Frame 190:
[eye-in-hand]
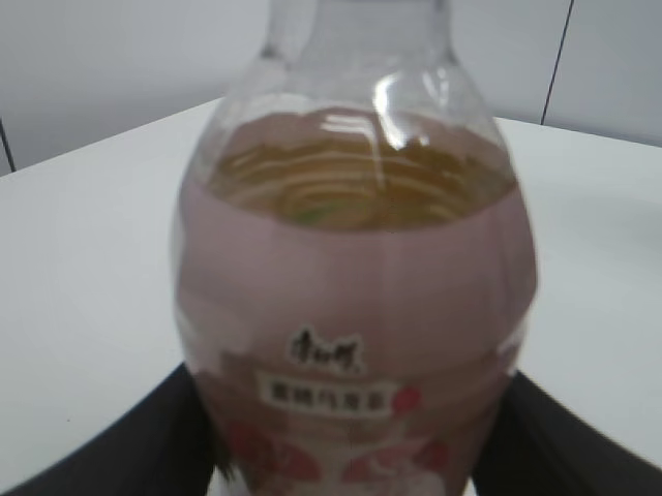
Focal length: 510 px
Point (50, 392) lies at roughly eighteen centimetres from the camera.
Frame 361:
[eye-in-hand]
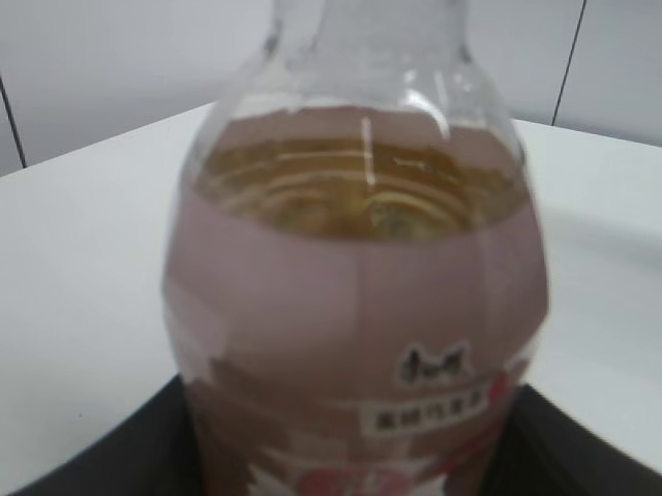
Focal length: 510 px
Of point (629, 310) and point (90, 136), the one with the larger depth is point (90, 136).
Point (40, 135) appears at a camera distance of forty-three centimetres.
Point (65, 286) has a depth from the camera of twenty-three centimetres.
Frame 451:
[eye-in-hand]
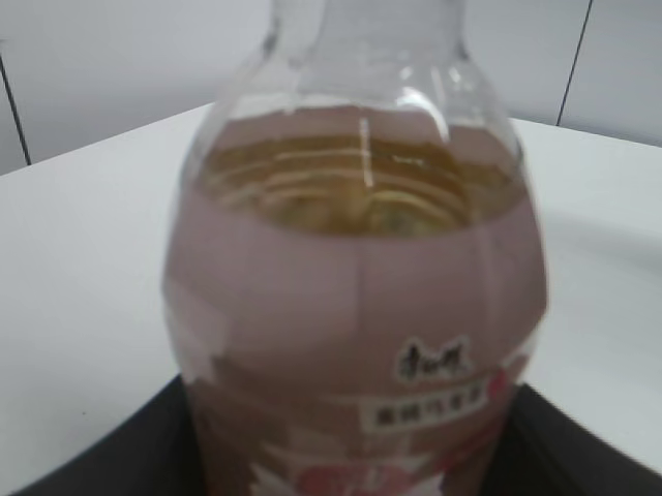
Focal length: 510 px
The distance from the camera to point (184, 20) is fifty centimetres.
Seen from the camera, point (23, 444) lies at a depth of sixteen centimetres.
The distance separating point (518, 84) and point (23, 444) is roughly fifty-three centimetres.
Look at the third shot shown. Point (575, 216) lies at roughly thirty-seven centimetres from the camera.
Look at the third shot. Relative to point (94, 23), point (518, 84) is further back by ten centimetres.
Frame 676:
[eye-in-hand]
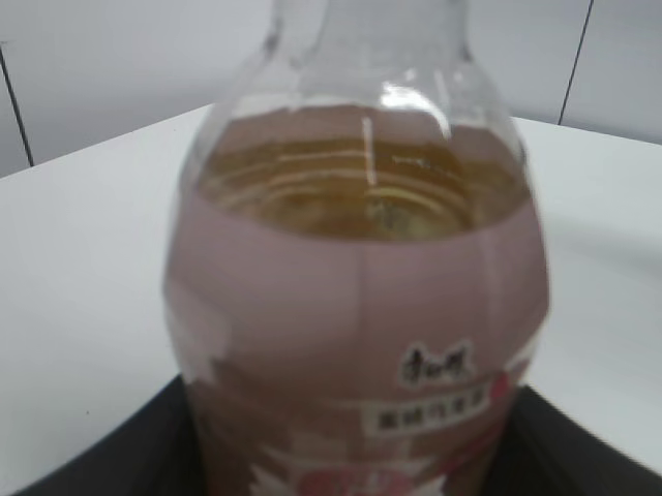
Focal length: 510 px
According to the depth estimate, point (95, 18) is forty-three centimetres from the camera.
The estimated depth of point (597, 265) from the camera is thirty-one centimetres.
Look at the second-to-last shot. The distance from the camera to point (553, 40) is fifty-one centimetres.
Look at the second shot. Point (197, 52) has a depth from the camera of fifty-three centimetres.
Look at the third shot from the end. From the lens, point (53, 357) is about nineteen centimetres away.
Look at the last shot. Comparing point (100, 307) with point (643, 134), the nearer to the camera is point (100, 307).
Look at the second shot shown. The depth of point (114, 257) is twenty-five centimetres.
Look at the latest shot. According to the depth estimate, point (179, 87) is fifty-three centimetres from the camera.
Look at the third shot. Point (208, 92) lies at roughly fifty-six centimetres from the camera.
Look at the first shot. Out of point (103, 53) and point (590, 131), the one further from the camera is point (590, 131).
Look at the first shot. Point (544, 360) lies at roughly twenty-four centimetres from the camera.
